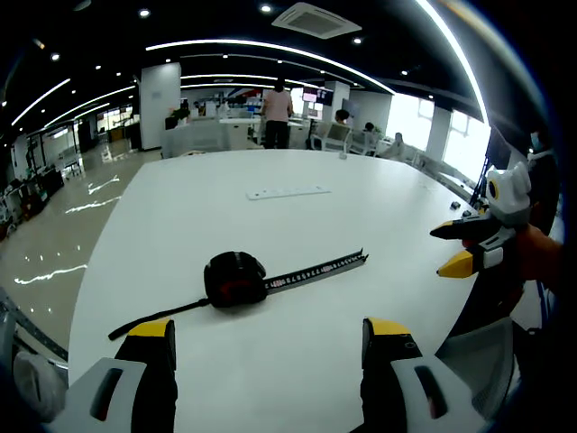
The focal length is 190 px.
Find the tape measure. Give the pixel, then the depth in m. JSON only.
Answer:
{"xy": [235, 279], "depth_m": 0.238}

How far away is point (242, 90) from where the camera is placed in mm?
5061

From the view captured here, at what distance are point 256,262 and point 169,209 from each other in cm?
35.7

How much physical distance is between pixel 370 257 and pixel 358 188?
438 mm

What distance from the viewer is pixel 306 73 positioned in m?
4.996

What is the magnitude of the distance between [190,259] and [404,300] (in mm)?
431

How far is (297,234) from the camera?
1.440 feet

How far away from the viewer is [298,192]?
62.7cm

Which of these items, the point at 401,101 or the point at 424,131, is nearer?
the point at 424,131

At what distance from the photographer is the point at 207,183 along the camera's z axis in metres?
0.627

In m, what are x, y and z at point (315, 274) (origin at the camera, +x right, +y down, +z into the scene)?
(0.069, 0.082, 0.335)

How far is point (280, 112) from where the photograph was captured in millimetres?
2761

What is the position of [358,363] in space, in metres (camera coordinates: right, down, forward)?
(0.117, 0.193, 0.208)

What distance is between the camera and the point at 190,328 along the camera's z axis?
0.233m

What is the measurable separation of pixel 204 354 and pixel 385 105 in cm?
756.3

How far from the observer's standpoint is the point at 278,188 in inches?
25.07

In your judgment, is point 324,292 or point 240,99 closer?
point 324,292

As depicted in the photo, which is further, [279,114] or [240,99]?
[240,99]
